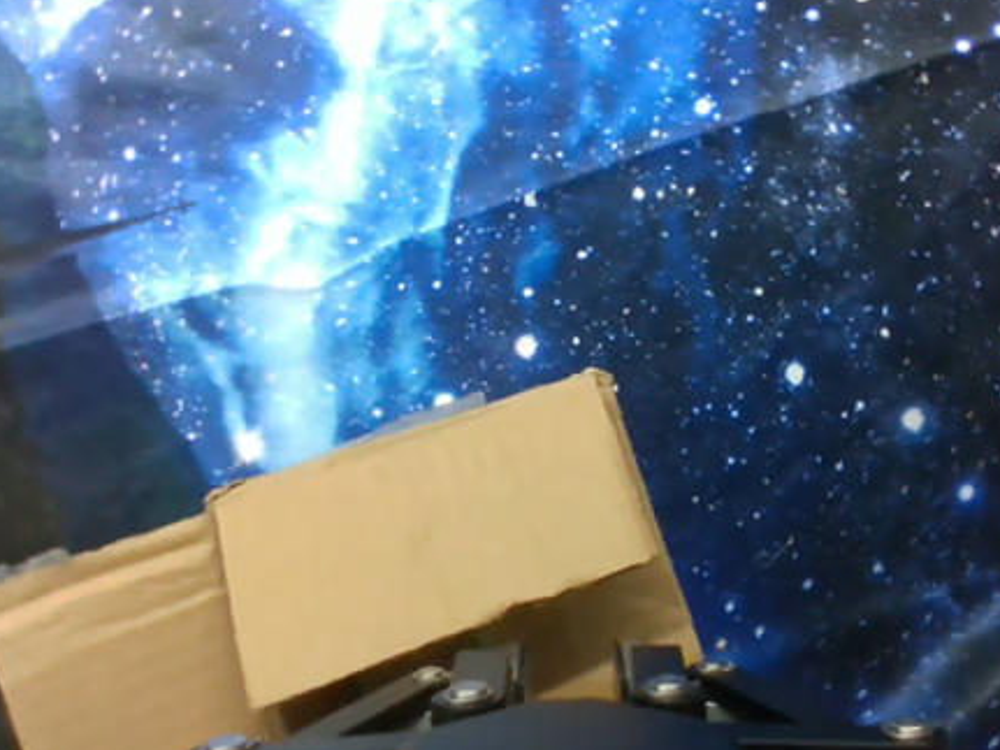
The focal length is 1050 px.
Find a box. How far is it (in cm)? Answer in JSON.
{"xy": [465, 532], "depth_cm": 26.5}
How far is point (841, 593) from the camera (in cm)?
43.2
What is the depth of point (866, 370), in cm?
43.5
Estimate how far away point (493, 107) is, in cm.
42.3
